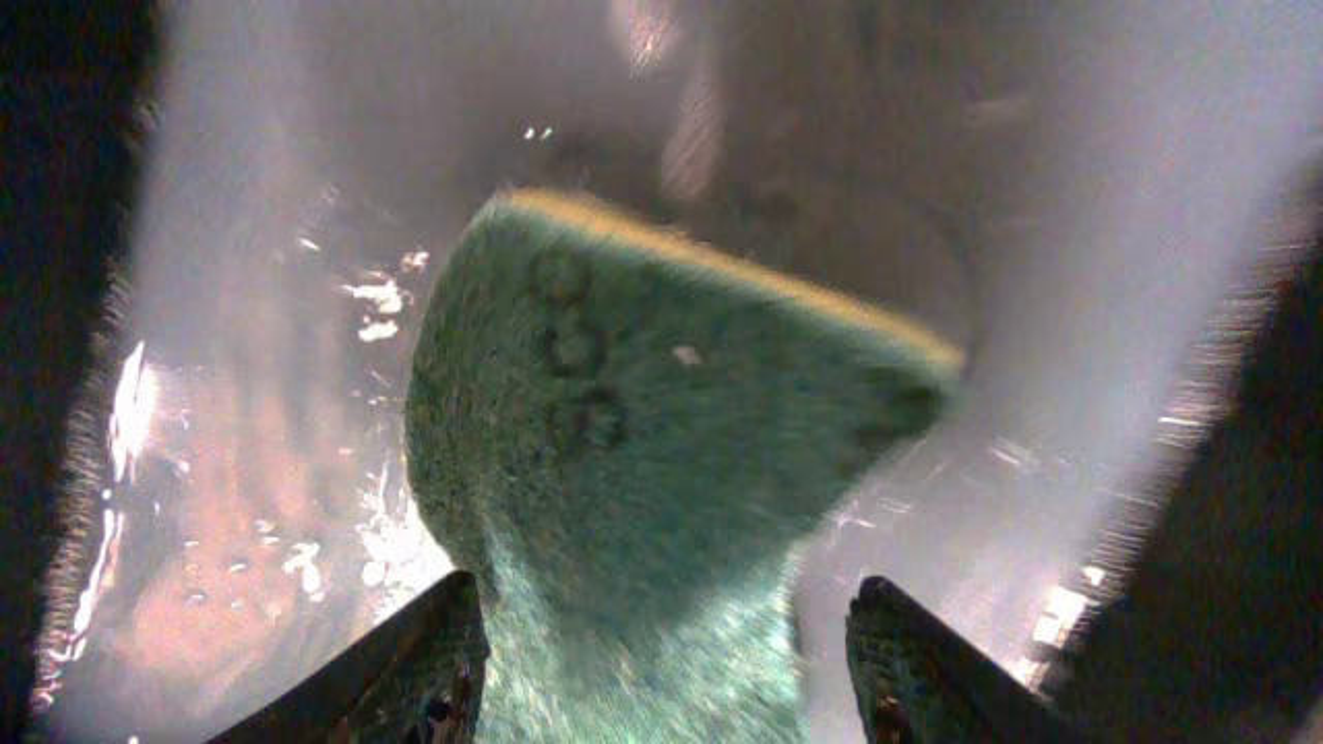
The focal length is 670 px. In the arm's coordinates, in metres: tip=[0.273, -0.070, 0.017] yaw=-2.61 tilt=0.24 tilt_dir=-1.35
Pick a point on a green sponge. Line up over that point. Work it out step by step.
Green sponge: pixel (600, 364)
Going straight down, the gripper lands at: (650, 539)
Offset right in the image ≈ -0.008 m
Offset up in the image ≈ 0.032 m
Image right, in the arm's axes = (cos(yaw), sin(yaw)) = (cos(-2.61), sin(-2.61)) = (-0.862, -0.507)
Image up, in the arm's axes = (-sin(yaw), cos(yaw)) = (0.507, -0.862)
Move = offset right × image right + offset up × image up = -0.008 × (-0.862, -0.507) + 0.032 × (0.507, -0.862) = (0.023, -0.024) m
Target = tip + move = (0.273, -0.070) + (0.023, -0.024) = (0.296, -0.094) m
Distance to move = √(0.023² + (-0.024)²) = 0.033 m
Lined up already (within 0.02 m)? 0.033 ≥ 0.02, so no
